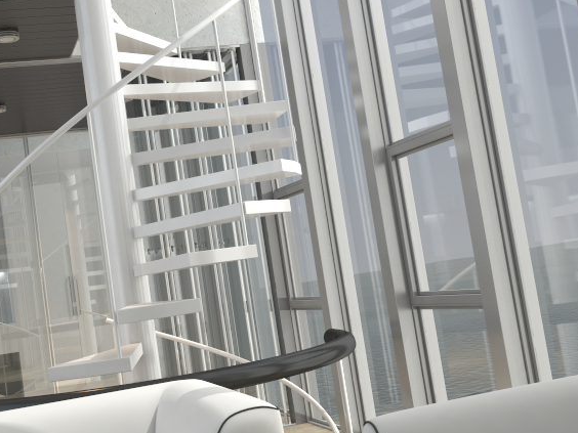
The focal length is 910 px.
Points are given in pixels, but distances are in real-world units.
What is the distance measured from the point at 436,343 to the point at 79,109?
14.5ft

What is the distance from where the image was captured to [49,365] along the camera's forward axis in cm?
848

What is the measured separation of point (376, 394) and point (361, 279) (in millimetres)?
660

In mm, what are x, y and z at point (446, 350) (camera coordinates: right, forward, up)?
(754, 4481, -645)

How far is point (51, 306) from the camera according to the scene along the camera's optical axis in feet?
28.0

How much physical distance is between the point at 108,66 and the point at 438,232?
194cm

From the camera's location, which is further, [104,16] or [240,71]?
[240,71]

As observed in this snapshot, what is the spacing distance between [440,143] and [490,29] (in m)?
0.67

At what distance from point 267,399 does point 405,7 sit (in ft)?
10.7

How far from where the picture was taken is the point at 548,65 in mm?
3469

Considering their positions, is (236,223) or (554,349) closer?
(554,349)

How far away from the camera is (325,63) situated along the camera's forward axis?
539 cm

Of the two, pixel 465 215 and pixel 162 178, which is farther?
pixel 162 178

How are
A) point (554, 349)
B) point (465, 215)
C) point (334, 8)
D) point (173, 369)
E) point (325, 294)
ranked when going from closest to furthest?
point (554, 349) < point (465, 215) < point (334, 8) < point (325, 294) < point (173, 369)

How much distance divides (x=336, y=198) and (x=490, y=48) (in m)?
1.86

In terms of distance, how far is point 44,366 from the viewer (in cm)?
846

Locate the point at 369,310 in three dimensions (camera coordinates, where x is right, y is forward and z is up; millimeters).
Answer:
(454, 5250, -535)

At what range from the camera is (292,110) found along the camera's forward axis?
566 centimetres

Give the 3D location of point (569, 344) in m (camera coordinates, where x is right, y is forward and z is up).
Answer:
(1.07, 3.59, -0.49)

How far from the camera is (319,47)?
544 centimetres

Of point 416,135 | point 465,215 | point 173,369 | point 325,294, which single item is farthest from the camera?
point 173,369

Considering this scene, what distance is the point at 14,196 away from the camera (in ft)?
27.9

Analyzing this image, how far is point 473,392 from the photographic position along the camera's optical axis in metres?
4.29
